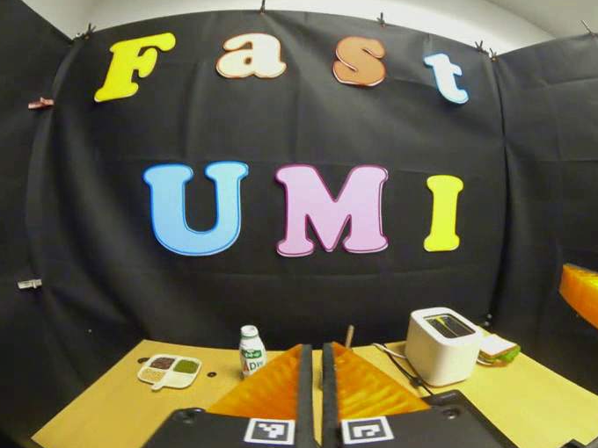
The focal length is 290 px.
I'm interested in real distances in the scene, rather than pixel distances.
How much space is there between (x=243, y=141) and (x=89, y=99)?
0.703 m

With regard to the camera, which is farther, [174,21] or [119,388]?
[174,21]

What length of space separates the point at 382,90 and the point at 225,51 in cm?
60.3

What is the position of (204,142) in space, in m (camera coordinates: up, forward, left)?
(0.291, 0.826, 0.303)

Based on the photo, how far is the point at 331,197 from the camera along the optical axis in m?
0.867

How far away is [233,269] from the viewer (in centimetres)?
84.4

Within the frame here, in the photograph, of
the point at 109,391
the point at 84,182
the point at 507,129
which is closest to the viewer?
the point at 109,391

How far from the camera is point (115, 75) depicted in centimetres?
77.9

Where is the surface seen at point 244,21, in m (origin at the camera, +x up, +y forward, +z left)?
(0.912, 0.830, 0.227)

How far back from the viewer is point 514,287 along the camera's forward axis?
2.710 ft

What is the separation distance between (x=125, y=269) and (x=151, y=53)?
92.2cm

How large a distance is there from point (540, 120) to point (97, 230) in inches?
66.38

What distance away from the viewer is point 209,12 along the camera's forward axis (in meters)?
0.816

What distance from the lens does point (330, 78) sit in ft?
2.842

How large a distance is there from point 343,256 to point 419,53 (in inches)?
39.35

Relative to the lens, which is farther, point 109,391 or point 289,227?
point 289,227

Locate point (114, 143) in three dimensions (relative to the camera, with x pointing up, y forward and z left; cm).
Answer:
(30.9, 78.8, 64.3)

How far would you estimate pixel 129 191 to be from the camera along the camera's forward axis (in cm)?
79.8

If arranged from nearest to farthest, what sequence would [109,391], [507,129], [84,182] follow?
[109,391] → [84,182] → [507,129]

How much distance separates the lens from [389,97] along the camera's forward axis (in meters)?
0.888

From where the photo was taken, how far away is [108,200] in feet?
2.574

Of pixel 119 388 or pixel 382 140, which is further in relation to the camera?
pixel 382 140

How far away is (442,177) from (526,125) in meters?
0.495
